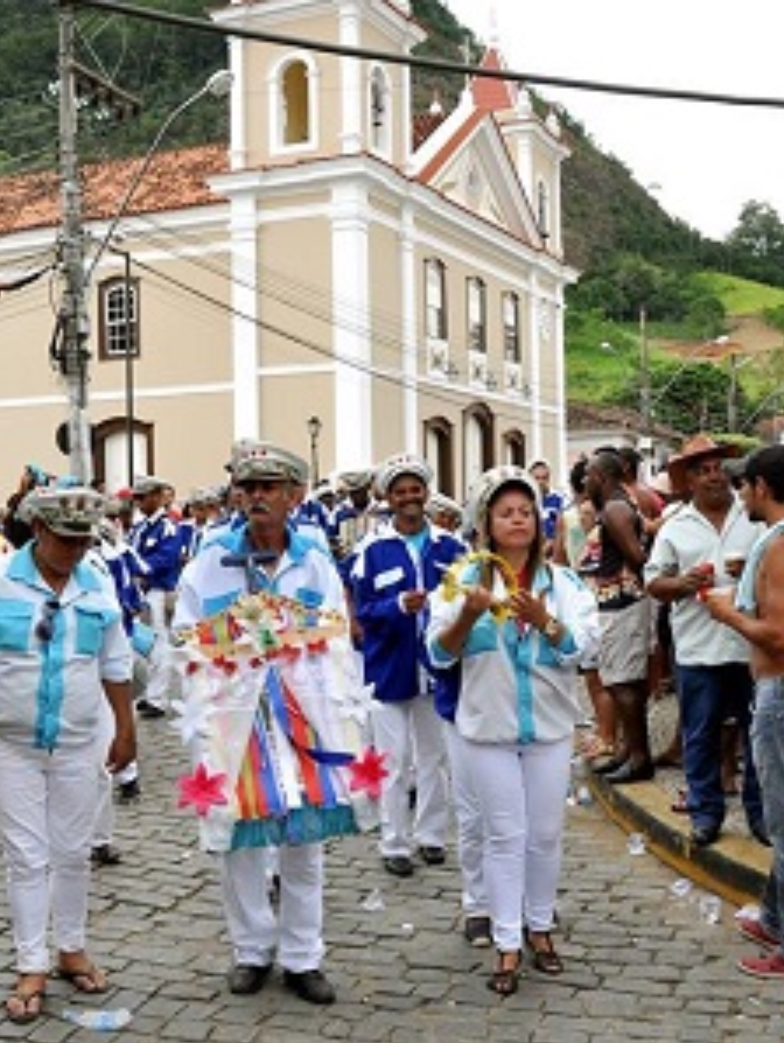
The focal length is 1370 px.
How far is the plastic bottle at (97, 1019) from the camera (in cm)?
465.2
